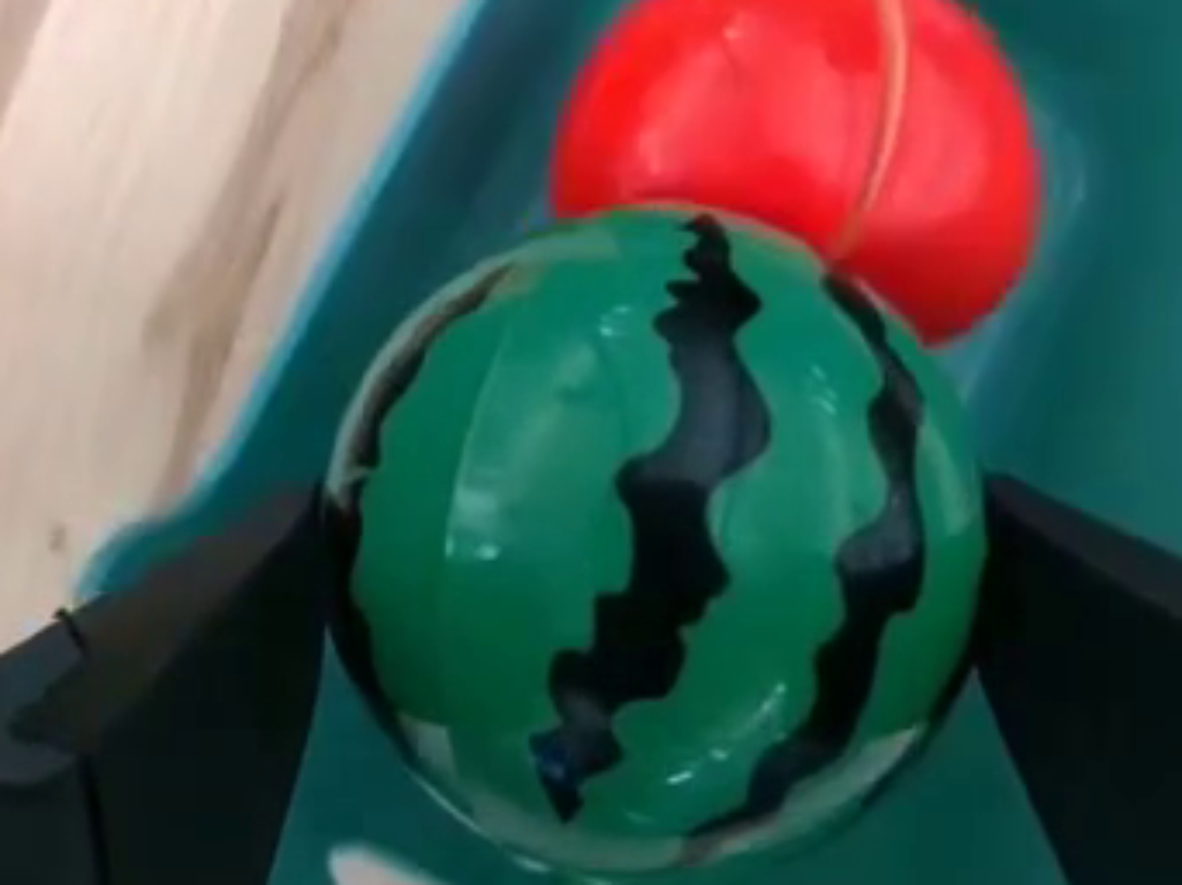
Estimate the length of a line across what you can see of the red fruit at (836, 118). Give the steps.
Physical size ≈ 5.2 cm
Opposite edges: (600, 38), (1038, 188)
Size in pixels = √((1038 - 600)² + (188 - 38)²) = 463 px
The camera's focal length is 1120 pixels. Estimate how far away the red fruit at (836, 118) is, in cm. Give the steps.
Distance = focal length · physical size / size in pixels = 1120 · 5.2 / 463 = 12.6 cm
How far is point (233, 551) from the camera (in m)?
0.085
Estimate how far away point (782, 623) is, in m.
0.077
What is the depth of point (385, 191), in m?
0.134
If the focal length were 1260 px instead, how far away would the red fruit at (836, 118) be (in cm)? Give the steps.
Distance = focal length · physical size / size in pixels = 1260 · 5.2 / 463 = 14.2 cm
